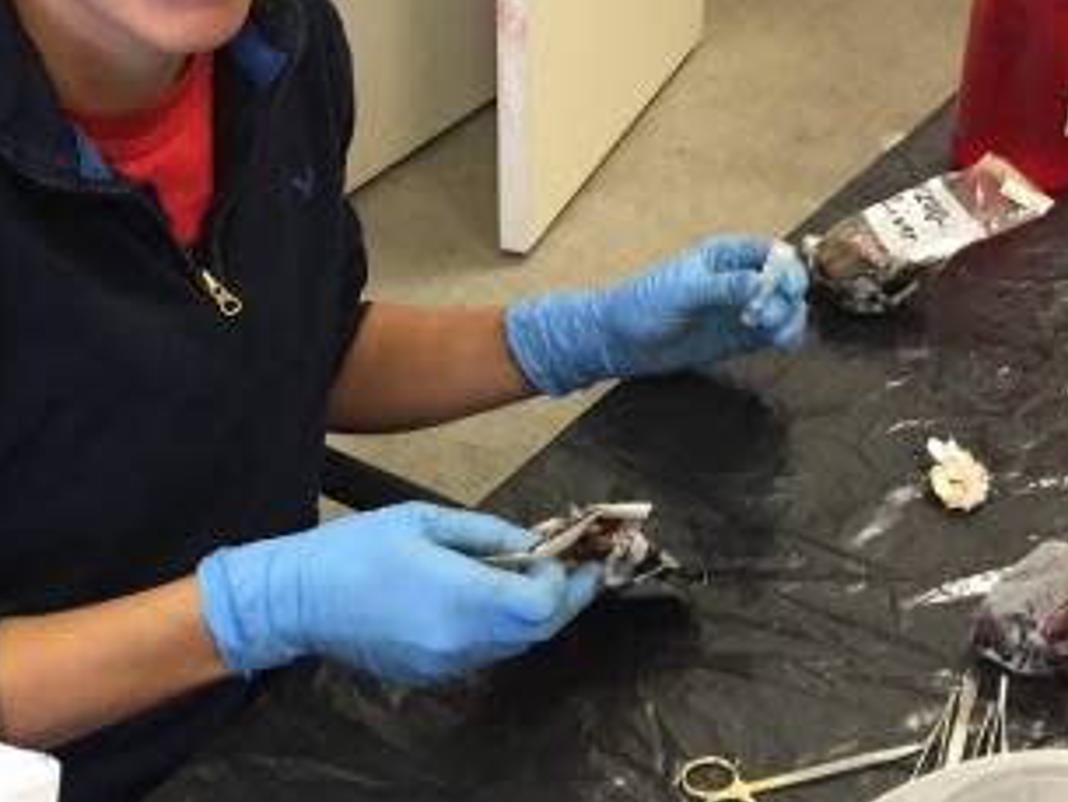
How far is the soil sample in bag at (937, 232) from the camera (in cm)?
112.2
